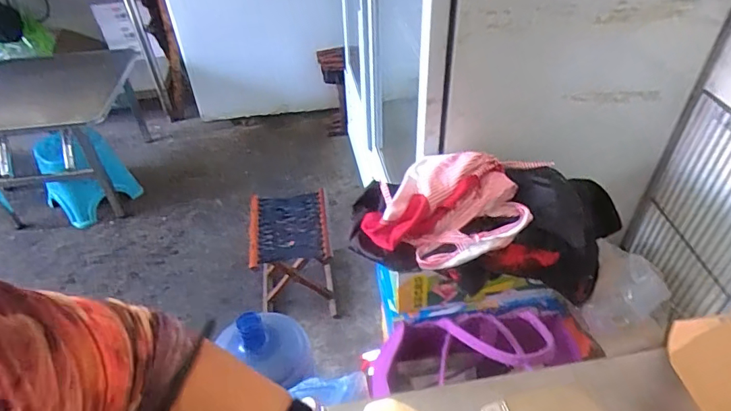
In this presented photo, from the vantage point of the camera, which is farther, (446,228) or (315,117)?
(315,117)

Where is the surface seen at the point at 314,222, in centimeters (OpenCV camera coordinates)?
(-16.0, 5.4, 152.1)

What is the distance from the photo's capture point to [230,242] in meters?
1.838

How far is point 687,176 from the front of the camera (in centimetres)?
105.2

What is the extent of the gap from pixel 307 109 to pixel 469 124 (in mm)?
1513

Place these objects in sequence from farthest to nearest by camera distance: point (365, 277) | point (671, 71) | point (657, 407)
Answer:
point (365, 277) → point (671, 71) → point (657, 407)

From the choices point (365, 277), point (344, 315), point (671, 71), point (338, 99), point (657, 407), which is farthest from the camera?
point (338, 99)

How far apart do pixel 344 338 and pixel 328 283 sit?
0.183 meters

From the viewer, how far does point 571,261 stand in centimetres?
85.5

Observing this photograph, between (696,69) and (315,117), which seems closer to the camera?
(696,69)

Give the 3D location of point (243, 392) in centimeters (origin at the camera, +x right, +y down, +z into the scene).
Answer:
(-9.7, 14.8, 38.3)

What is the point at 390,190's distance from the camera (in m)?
0.894

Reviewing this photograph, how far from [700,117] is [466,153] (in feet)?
1.696

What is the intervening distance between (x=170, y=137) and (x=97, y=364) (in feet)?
7.299

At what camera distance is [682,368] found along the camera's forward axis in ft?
1.578

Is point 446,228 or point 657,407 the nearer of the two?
point 657,407

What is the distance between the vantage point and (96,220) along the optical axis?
192.4 centimetres

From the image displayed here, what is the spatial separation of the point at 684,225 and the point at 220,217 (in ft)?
5.070

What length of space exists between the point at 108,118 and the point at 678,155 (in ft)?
7.054

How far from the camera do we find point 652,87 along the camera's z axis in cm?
94.1

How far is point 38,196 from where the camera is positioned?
195.0 cm

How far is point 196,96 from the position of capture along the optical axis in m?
2.320

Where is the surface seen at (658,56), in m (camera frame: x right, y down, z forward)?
(0.546, -0.277, 0.901)
